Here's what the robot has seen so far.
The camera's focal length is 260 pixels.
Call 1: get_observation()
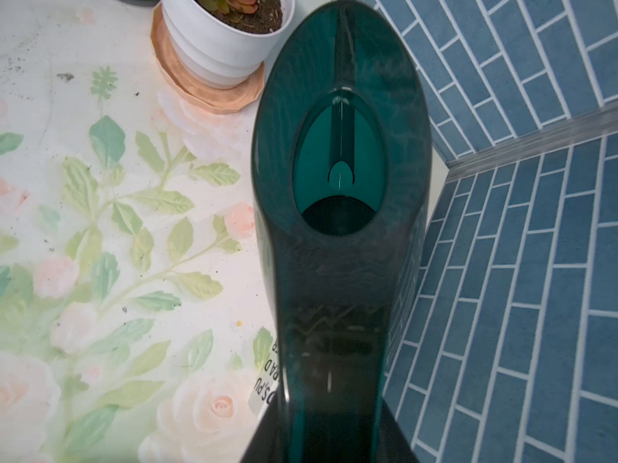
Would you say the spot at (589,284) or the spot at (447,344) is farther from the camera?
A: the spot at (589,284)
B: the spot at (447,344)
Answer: B
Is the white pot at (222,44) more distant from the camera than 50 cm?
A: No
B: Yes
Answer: A
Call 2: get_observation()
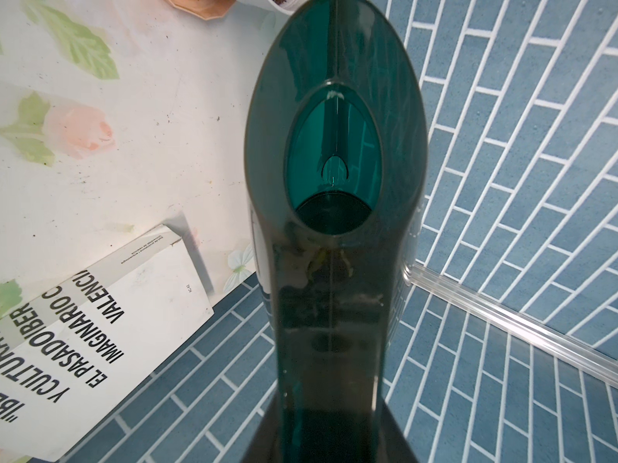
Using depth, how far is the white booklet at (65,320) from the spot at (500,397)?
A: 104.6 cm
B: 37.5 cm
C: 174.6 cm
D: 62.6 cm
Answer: D
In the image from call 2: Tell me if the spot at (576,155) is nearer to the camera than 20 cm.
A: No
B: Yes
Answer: A
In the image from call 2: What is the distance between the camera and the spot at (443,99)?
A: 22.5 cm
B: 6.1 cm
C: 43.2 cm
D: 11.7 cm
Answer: C
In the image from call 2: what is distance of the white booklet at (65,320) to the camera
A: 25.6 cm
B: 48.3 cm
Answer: A
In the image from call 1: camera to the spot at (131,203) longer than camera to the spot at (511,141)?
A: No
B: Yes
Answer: A
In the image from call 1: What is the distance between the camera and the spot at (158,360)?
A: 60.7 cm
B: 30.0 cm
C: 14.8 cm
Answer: B
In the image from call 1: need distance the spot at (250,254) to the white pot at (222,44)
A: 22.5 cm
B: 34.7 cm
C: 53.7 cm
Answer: A
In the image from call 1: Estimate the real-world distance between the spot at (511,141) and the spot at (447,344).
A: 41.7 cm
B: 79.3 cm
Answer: A
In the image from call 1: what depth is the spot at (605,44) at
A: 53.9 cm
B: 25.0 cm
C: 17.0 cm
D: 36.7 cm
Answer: D
